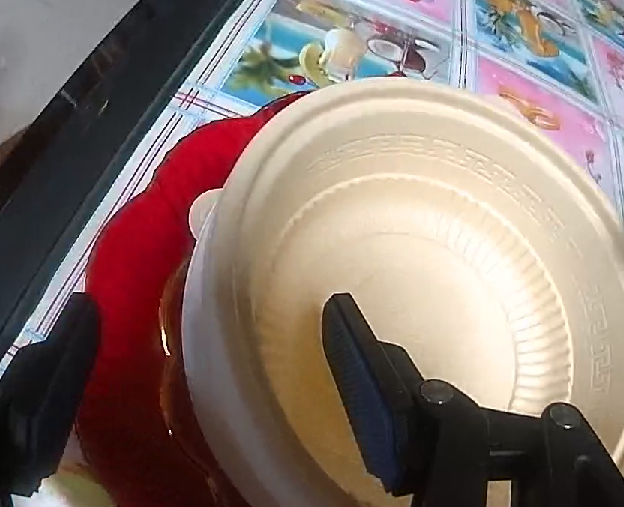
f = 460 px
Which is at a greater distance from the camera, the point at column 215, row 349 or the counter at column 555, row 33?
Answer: the counter at column 555, row 33
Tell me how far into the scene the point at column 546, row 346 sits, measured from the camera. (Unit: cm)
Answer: about 14.8 cm
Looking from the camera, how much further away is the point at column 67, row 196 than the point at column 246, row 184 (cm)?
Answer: about 7.1 cm
